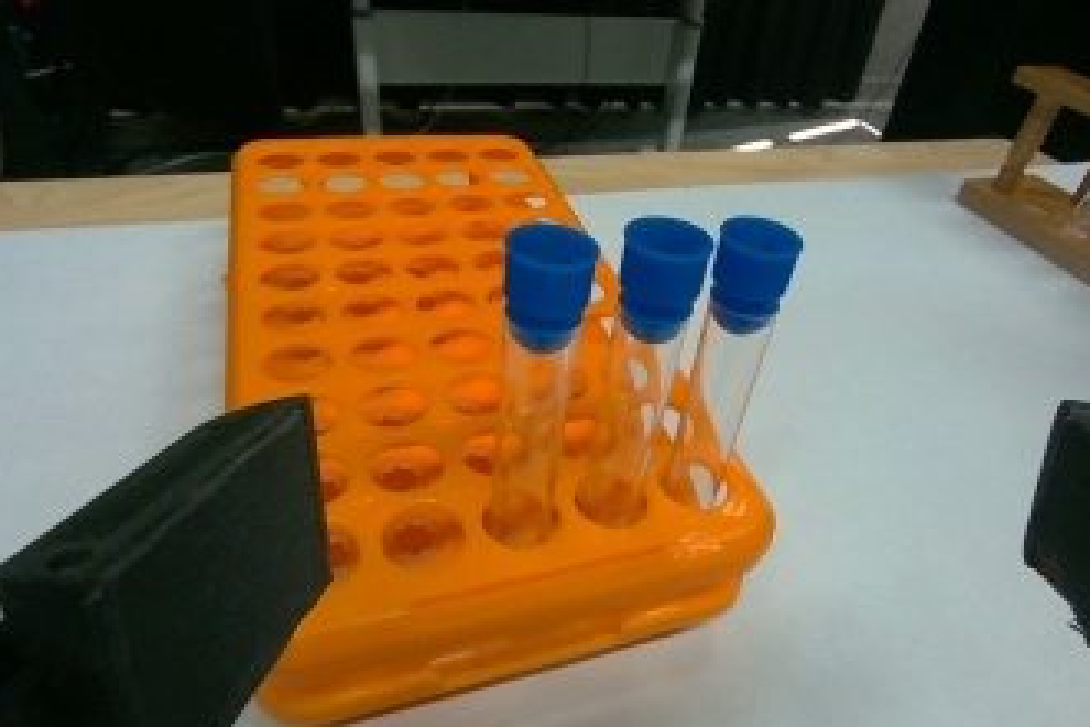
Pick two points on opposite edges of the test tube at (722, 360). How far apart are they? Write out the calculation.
Actual size ≈ 1.4 cm
Edges: (697, 353), (757, 371)
Apparent size = √((757 − 697)² + (371 − 353)²) = 63 px
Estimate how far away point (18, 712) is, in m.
0.052
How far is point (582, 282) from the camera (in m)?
0.123
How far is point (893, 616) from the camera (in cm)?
21.7
